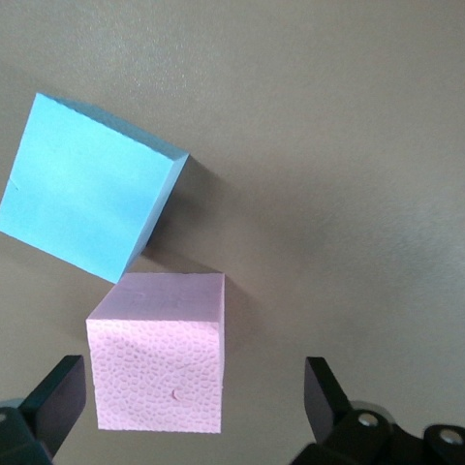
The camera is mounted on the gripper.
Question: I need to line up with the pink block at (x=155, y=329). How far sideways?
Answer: Left by 18mm.

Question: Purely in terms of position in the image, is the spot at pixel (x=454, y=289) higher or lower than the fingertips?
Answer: Higher.

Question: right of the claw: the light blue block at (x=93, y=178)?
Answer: No.

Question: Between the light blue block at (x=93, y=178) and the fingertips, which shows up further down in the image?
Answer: The fingertips.

